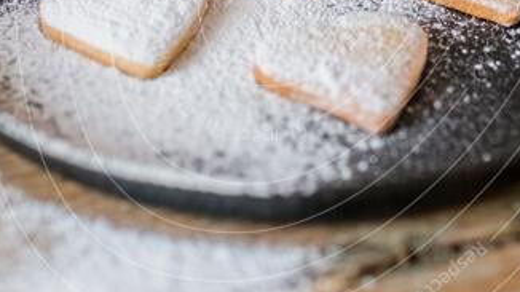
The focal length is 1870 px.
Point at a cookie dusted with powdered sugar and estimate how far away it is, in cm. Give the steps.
Location: (346, 67)
Edges: (254, 66), (423, 69)
Span in the image = √((423 - 254)² + (69 - 66)²) = 169 px
Physical span ≈ 5.5 cm
Depth = focal length · physical span / span in the image = 1870 · 5.5 / 169 = 60.9 cm
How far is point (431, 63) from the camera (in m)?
0.624
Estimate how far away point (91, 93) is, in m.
0.606
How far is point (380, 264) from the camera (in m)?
0.573
